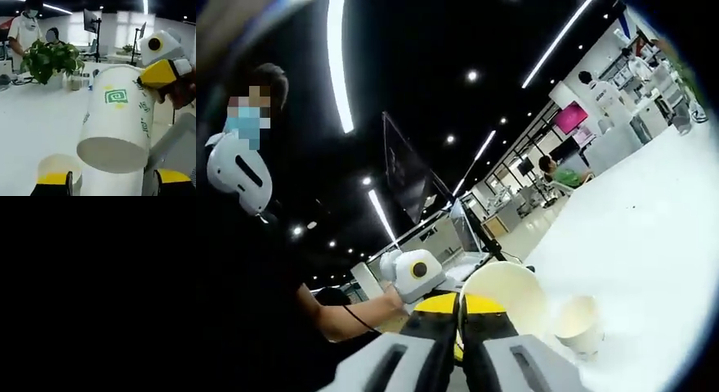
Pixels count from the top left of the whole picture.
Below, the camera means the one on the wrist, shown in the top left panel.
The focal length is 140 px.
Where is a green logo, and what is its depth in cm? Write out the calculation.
Location: (115, 96)
Opposite edges: (105, 96), (126, 96)
Size in the image = 126 - 105 = 21 px
Actual size ≈ 1.7 cm
Distance from the camera = focal length * actual size / size in the image = 140 * 1.7 / 21 = 11.3 cm
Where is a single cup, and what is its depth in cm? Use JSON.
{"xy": [55, 165], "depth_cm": 20.3}
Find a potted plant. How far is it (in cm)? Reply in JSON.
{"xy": [53, 59], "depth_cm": 70.1}
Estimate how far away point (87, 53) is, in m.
2.130
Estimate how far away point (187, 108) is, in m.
2.727
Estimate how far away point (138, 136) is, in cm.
9.4
